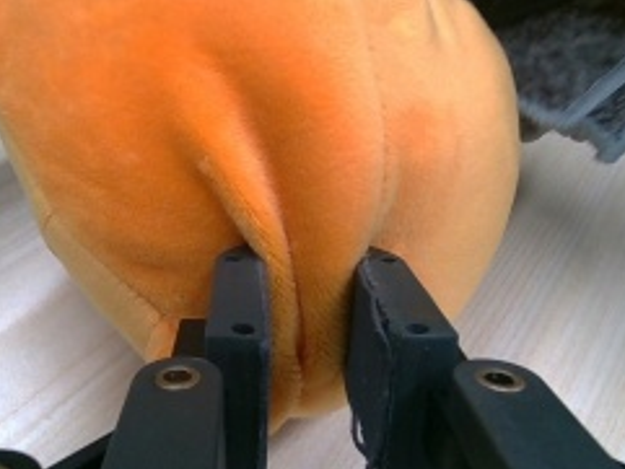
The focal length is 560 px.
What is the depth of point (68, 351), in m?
0.159
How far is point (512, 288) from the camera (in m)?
0.205
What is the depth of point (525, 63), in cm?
16.6
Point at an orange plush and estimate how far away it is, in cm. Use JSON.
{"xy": [239, 99], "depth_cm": 9.1}
